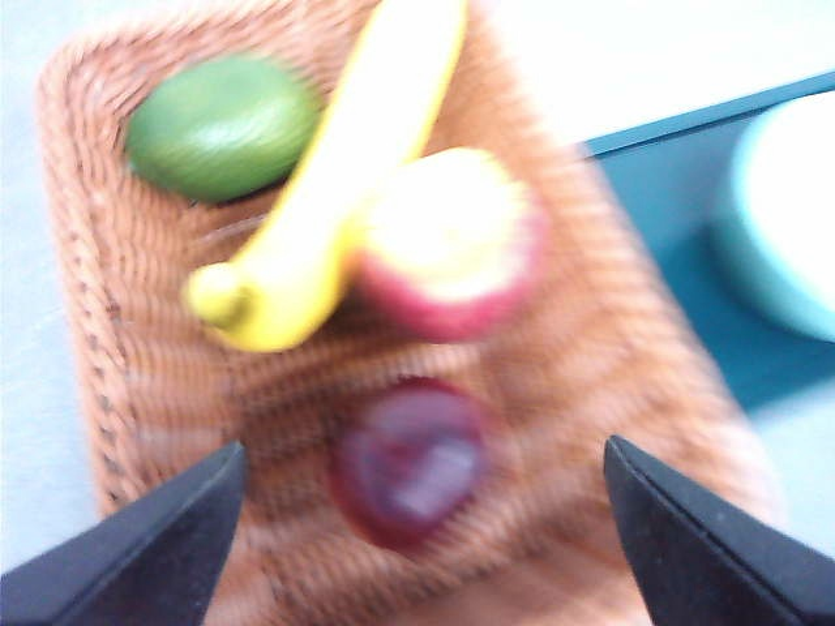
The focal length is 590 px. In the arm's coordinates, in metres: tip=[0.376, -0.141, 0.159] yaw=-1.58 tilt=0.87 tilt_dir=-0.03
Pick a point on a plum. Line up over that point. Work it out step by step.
Plum: at (410, 459)
Spot straight below the gripper: (426, 518)
Offset right in the picture ~ -0.005 m
Offset up in the picture ~ 0.016 m
Picture right, in the arm's axes = (cos(yaw), sin(yaw)) = (cos(-1.58), sin(-1.58)) = (-0.009, -1.000)
Picture up, in the arm's axes = (-sin(yaw), cos(yaw)) = (1.000, -0.009)
Move = offset right * picture right + offset up * picture up = -0.005 * (-0.009, -1.000) + 0.016 * (1.000, -0.009) = (0.016, 0.005) m
Goal = tip + move = (0.376, -0.141) + (0.016, 0.005) = (0.392, -0.136) m
Distance to move = sqrt(0.016**2 + 0.005**2) = 0.017 m
Lined up before the move (within 0.02 m)? 0.017 < 0.02, so yes
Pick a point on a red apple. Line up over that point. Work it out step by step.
Red apple: at (450, 248)
Spot straight below the gripper: (426, 518)
Offset right in the picture ~ 0.008 m
Offset up in the picture ~ 0.085 m
Picture right, in the arm's axes = (cos(yaw), sin(yaw)) = (cos(-1.58), sin(-1.58)) = (-0.009, -1.000)
Picture up, in the arm's axes = (-sin(yaw), cos(yaw)) = (1.000, -0.009)
Move = offset right * picture right + offset up * picture up = 0.008 * (-0.009, -1.000) + 0.085 * (1.000, -0.009) = (0.085, -0.009) m
Goal = tip + move = (0.376, -0.141) + (0.085, -0.009) = (0.461, -0.150) m
Distance to move = sqrt(0.085**2 + (-0.009)**2) = 0.085 m
Lined up before the move (within 0.02 m)? 0.085 >= 0.02, so no
